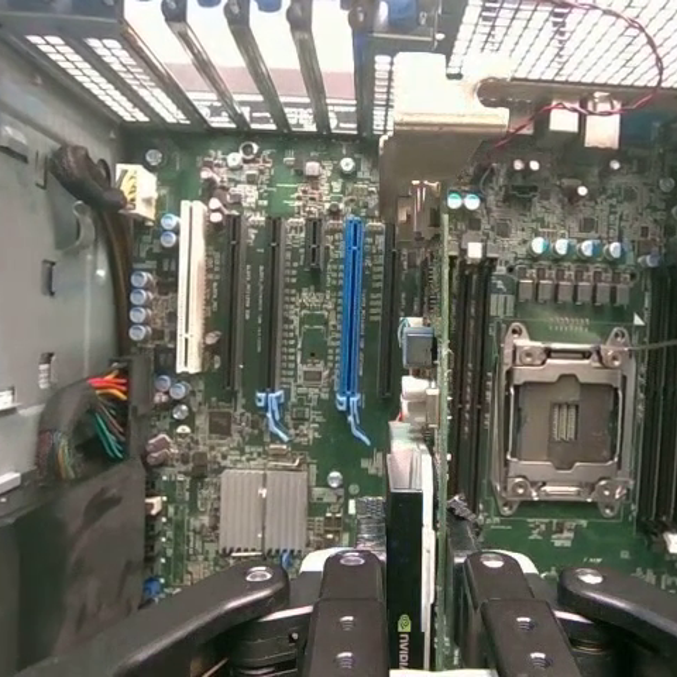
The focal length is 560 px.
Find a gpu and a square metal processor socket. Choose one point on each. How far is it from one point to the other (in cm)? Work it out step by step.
Gpu: pixel (411, 529), depth ~ 12.4 cm
Square metal processor socket: pixel (564, 422), depth ~ 29.6 cm
Gap across the image ~ 9.0 cm
Depth gap = 29.6 - 12.4 = 17.2 cm
Total distance = sqrt(gap across the image**2 + depth gap**2) = sqrt(9.0**2 + 17.2**2) = 19.4 cm
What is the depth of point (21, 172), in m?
0.209
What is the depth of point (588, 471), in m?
0.294
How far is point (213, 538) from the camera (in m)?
0.293
